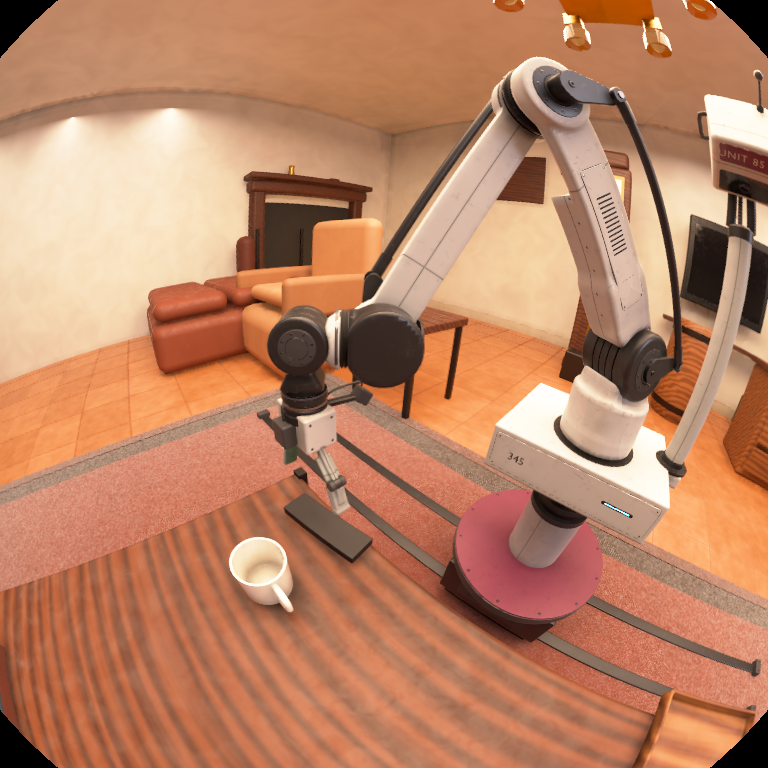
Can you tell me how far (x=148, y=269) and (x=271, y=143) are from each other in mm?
2394

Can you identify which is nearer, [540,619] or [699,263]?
[540,619]

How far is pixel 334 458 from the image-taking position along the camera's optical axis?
1.359 metres

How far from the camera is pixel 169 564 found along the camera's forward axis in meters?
0.386

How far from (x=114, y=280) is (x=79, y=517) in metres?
3.152

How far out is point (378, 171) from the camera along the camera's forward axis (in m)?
4.545

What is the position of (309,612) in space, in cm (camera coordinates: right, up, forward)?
(-11.6, -35.6, 37.0)

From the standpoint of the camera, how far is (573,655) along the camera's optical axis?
511 mm

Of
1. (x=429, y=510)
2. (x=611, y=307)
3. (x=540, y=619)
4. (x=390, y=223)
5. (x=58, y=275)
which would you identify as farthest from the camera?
(x=390, y=223)

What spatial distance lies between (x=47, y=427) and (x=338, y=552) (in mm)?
2428

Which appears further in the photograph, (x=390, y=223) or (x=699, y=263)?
(x=390, y=223)

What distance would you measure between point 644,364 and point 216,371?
2.542m

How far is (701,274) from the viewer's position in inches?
71.88

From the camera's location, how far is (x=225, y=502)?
1034 millimetres

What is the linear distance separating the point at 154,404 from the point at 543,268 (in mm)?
4447

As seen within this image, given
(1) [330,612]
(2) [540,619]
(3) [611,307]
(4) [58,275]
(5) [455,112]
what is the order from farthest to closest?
(5) [455,112]
(4) [58,275]
(2) [540,619]
(1) [330,612]
(3) [611,307]

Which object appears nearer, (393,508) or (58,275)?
(393,508)

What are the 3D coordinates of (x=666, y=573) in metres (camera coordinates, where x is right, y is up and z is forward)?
(1.162, -0.780, 0.678)

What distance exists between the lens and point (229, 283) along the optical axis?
2628 mm

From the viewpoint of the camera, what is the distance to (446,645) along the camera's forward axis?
0.329 meters

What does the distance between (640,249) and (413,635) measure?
417.1cm

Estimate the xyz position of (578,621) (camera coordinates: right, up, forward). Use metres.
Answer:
(0.625, -0.763, 0.619)

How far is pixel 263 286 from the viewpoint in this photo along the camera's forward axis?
2.241 meters
